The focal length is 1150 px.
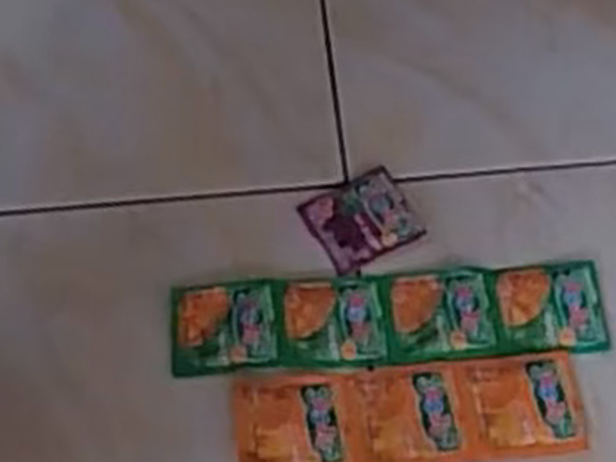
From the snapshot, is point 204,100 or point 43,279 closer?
point 43,279

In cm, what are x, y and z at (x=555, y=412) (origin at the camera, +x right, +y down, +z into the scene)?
(16.4, 12.1, 77.4)

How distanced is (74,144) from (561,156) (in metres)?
0.38

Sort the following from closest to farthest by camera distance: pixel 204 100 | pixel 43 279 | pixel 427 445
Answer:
pixel 427 445, pixel 43 279, pixel 204 100

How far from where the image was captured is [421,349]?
0.80 meters

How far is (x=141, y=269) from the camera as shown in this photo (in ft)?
2.79

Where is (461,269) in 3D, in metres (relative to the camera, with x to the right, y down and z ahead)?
(0.110, 0.027, 0.836)

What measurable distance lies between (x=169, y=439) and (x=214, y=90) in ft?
1.05

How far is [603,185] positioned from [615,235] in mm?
47

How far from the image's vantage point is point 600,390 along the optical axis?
790mm

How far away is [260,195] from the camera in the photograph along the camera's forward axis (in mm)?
882

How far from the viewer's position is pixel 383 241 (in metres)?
0.85

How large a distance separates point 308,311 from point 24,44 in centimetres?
38.4

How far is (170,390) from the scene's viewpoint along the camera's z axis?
79.6 cm

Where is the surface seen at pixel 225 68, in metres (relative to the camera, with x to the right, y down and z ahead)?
(-0.070, -0.137, 0.964)

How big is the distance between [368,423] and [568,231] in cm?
21.6

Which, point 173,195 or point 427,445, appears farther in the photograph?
point 173,195

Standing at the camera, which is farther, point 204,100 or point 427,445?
point 204,100

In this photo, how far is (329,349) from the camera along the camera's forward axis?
80.4 centimetres

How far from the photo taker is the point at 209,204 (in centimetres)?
88.0

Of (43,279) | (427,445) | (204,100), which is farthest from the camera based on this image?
(204,100)

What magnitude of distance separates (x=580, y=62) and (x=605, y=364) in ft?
0.84

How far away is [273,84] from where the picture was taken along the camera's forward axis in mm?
952
